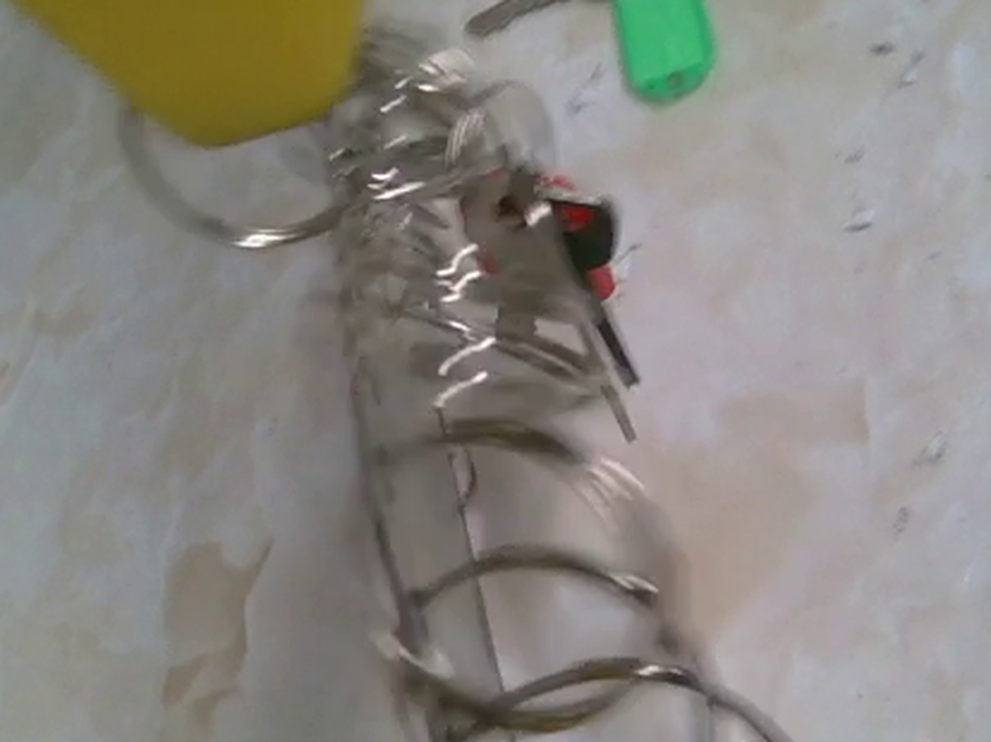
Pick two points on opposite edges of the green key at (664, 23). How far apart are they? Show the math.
Physical span ≈ 2.2 cm
Opposite edges: (618, 35), (706, 13)
Apparent span = √((706 − 618)² + (35 − 13)²) = 91 px
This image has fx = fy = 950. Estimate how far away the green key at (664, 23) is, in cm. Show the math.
Distance = focal length × physical span ÷ apparent span = 950 × 2.2 ÷ 91 = 23.0 cm
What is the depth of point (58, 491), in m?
0.251
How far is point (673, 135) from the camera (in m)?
0.227
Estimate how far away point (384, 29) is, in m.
0.261
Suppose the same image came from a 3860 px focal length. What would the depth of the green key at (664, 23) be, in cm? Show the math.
Distance = focal length × physical span ÷ apparent span = 3860 × 2.2 ÷ 91 = 93.3 cm
